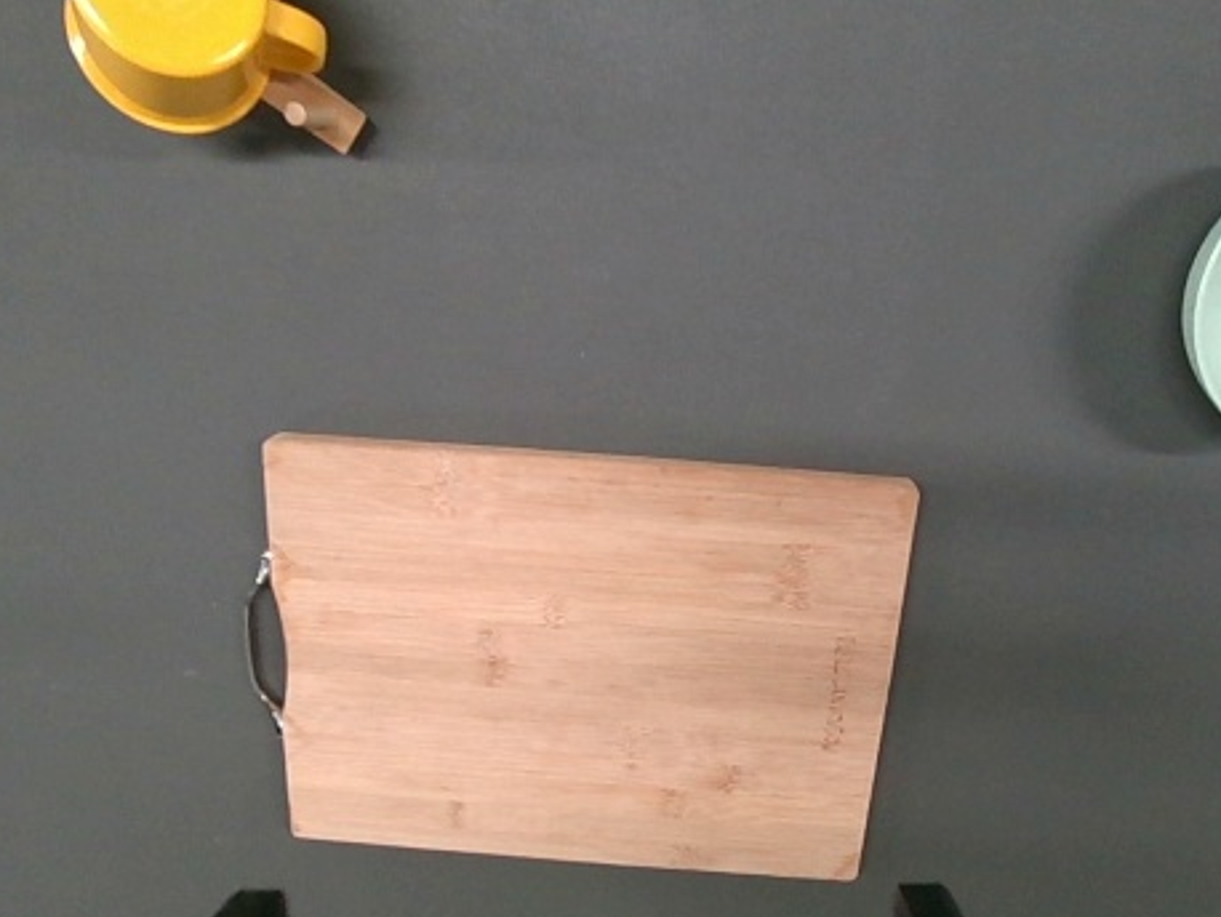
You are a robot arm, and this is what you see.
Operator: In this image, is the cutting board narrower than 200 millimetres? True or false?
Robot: false
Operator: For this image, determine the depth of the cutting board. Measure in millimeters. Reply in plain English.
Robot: 561 millimetres, roughly.
